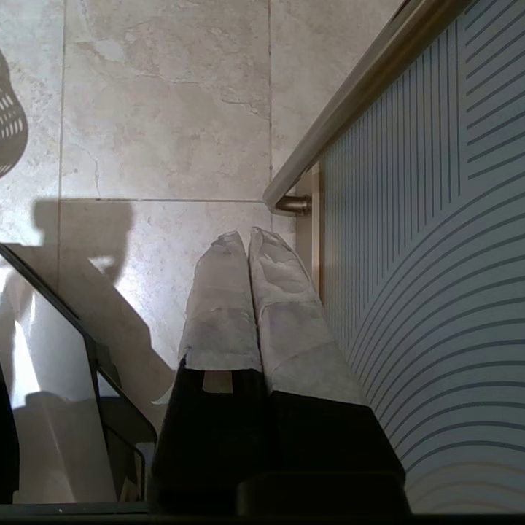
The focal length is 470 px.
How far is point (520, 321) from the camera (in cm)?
25.1
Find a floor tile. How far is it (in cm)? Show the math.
Pixel: (168, 60)
Endpoints: (64, 99), (267, 99)
Size in the image = 267 - 64 = 203 px
Physical size ≈ 32.1 cm
Distance from the camera = focal length · physical size / size in the image = 470 · 32.1 / 203 = 74.3 cm
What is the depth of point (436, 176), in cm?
34.0
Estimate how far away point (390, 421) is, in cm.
40.6
